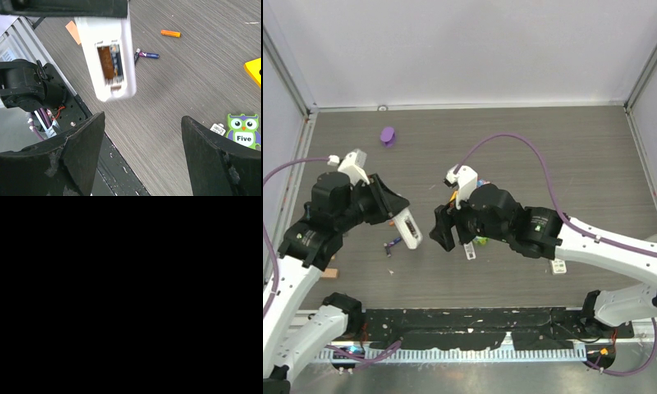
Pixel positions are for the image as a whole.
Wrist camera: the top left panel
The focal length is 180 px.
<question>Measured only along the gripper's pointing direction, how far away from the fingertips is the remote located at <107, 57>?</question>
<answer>0.066 m.</answer>
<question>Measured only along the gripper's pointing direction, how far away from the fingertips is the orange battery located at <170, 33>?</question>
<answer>0.265 m.</answer>
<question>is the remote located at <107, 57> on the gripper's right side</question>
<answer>No.</answer>
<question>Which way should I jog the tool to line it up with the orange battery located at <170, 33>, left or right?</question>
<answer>Right.</answer>
